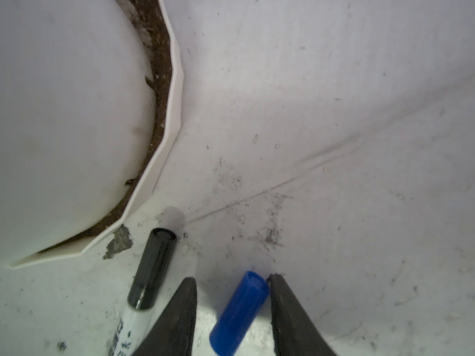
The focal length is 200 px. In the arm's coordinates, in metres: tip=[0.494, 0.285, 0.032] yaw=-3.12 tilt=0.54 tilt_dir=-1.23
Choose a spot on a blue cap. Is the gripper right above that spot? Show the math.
Blue cap: at (239, 314)
Where the gripper would land: (230, 280)
Error right in the image ≈ 0.006 m
Error up in the image ≈ -0.009 m
Image right, in the arm's axes = (cos(yaw), sin(yaw)) = (cos(-3.12), sin(-3.12)) = (-1.000, -0.022)
Image up, in the arm's axes = (-sin(yaw), cos(yaw)) = (0.022, -1.000)
Move = error right * image right + error up * image up = 0.006 * (-1.000, -0.022) + (-0.009) * (0.022, -1.000) = (-0.006, 0.009) m
New position = tip + move = (0.494, 0.285) + (-0.006, 0.009) = (0.488, 0.294) m
Length of the move = sqrt((-0.006)^2 + 0.009^2) = 0.011 m
Lined up (within 0.02 m)? 0.011 < 0.02, so yes
